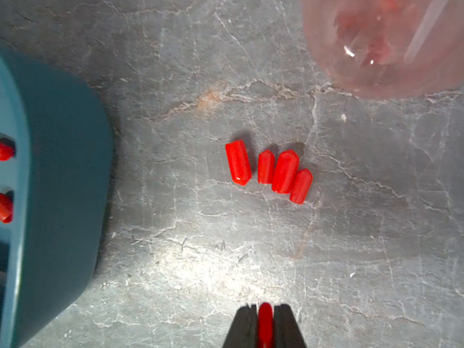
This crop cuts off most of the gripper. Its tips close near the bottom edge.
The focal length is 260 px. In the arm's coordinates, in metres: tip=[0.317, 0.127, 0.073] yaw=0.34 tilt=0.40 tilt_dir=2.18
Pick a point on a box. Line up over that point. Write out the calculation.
Box: pixel (58, 162)
Where the gripper would land: (278, 259)
Gap right in the image: about -0.093 m
Gap up in the image: about 0.054 m
Image right, in the arm's axes = (cos(yaw), sin(yaw)) = (cos(0.34), sin(0.34)) = (0.943, 0.333)
Image up, in the arm's axes = (-sin(yaw), cos(yaw)) = (-0.333, 0.943)
Move = gap right * image right + gap up * image up = -0.093 * (0.943, 0.333) + 0.054 * (-0.333, 0.943) = (-0.106, 0.020) m
New position = tip + move = (0.317, 0.127) + (-0.106, 0.020) = (0.211, 0.147) m
Length of the move = sqrt((-0.106)^2 + 0.020^2) = 0.108 m
Lined up already (within 0.02 m)? 0.108 >= 0.02, so no
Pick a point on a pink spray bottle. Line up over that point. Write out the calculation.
Pink spray bottle: pixel (421, 25)
Where the gripper would land: (278, 259)
Gap right in the image: about 0.072 m
Gap up in the image: about 0.120 m
Image right, in the arm's axes = (cos(yaw), sin(yaw)) = (cos(0.34), sin(0.34)) = (0.943, 0.333)
Image up, in the arm's axes = (-sin(yaw), cos(yaw)) = (-0.333, 0.943)
Move = gap right * image right + gap up * image up = 0.072 * (0.943, 0.333) + 0.120 * (-0.333, 0.943) = (0.028, 0.137) m
New position = tip + move = (0.317, 0.127) + (0.028, 0.137) = (0.345, 0.264) m
Length of the move = sqrt(0.028^2 + 0.137^2) = 0.140 m
Lined up already (within 0.02 m)? 0.140 >= 0.02, so no
